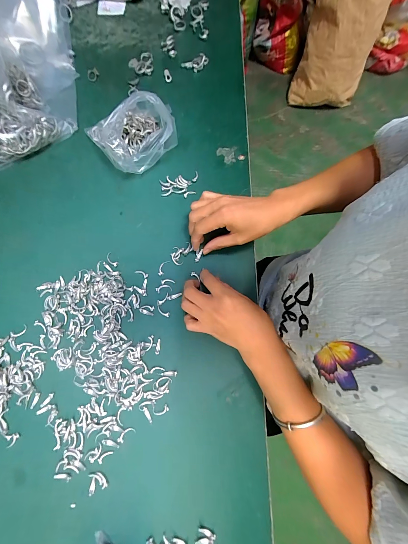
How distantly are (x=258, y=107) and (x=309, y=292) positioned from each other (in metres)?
1.45

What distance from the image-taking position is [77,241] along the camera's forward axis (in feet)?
1.12

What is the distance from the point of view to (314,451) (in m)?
0.26

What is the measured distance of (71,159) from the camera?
0.37m

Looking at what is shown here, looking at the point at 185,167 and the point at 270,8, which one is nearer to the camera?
the point at 185,167

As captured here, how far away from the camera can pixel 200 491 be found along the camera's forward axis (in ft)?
0.94

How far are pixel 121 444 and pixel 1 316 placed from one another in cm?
23.7

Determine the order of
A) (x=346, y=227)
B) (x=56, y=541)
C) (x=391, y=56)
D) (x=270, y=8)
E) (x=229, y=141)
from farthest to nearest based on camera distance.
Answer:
(x=391, y=56) → (x=270, y=8) → (x=229, y=141) → (x=56, y=541) → (x=346, y=227)

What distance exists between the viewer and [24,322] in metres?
0.30

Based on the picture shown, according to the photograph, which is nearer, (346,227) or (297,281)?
(346,227)

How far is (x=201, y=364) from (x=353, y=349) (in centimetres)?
19.0

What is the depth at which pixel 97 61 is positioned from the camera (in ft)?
1.42

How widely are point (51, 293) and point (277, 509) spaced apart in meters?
1.16

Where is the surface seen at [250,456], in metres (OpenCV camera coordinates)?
(0.056, 0.238, 0.302)

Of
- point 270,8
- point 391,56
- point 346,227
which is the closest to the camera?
point 346,227

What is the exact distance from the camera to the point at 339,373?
19.6cm

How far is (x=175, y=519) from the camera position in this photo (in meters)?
0.28

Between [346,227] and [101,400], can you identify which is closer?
[346,227]

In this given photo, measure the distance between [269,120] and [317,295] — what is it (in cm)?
143.4

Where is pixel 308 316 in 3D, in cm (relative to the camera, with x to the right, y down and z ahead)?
(10.0, 4.6, 24.3)

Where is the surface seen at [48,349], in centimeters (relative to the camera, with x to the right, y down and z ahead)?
(-21.2, 10.6, 30.0)

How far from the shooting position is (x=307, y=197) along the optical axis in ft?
1.07

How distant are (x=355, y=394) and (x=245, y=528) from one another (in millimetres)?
250
